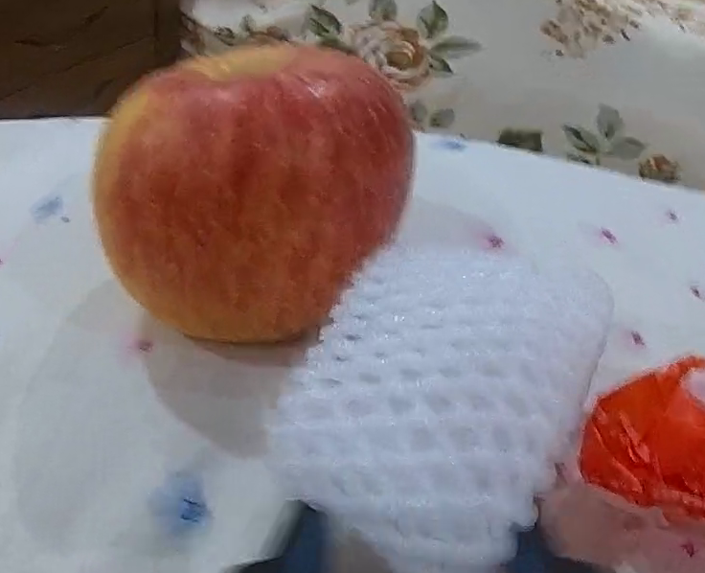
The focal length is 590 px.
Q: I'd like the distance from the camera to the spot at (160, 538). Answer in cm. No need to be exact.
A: Around 12 centimetres.
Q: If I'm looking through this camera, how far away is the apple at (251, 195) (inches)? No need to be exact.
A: Around 5 inches.
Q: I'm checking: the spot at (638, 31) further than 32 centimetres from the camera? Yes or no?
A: Yes.
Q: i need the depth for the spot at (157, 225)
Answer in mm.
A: Around 130 millimetres.
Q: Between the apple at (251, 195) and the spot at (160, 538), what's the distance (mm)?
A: Around 80 millimetres.
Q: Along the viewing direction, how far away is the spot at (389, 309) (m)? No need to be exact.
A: Around 0.12 metres.
